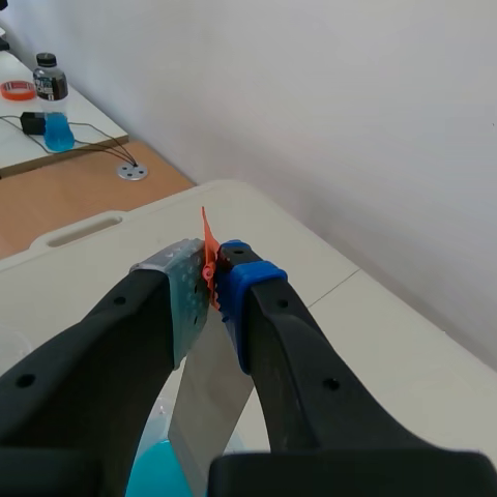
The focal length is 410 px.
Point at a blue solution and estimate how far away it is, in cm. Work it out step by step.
Location: (58, 137)
Opposite edges: (59, 113), (59, 151)
Size in pixels = 151 - 113 = 38 px
Actual size ≈ 9.0 cm
Distance = focal length * actual size / size in pixels = 410 * 9.0 / 38 = 97.1 cm
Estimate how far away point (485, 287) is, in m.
0.60
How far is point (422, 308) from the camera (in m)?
0.69
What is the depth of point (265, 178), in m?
0.83
